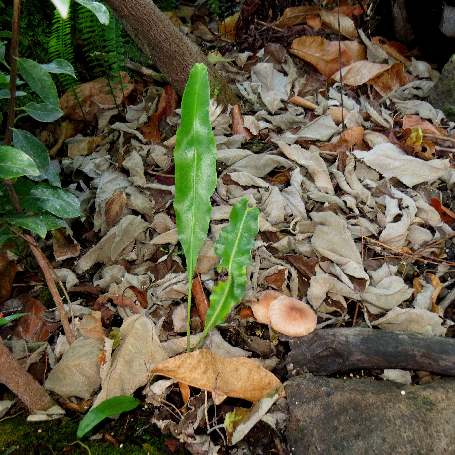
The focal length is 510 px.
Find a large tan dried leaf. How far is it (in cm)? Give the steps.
Location: (220, 374)
Edges: (158, 364), (280, 385)
Apparent size = √((280 − 158)² + (385 − 364)²) = 124 px
Actual size ≈ 12.7 cm
Distance from the camera = focal length × actual size ÷ apparent size = 510 × 12.7 ÷ 124 = 52.2 cm
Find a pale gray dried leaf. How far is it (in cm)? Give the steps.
Location: (402, 164)
Edges: (353, 152), (444, 174)
Apparent size = √((444 − 353)² + (174 − 152)²) = 94 px
Actual size ≈ 14.0 cm
Distance from the camera = focal length × actual size ÷ apparent size = 510 × 14.0 ÷ 94 = 76.0 cm
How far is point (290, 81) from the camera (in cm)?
92.9
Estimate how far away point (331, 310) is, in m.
0.629
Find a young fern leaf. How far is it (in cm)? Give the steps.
Location: (194, 168)
Edges: (187, 331), (198, 63)
Apparent size = √((198 − 187)² + (331 − 63)²) = 268 px
Actual size ≈ 29.6 cm
Distance from the camera = focal length × actual size ÷ apparent size = 510 × 29.6 ÷ 268 = 56.3 cm
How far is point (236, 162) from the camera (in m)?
0.776
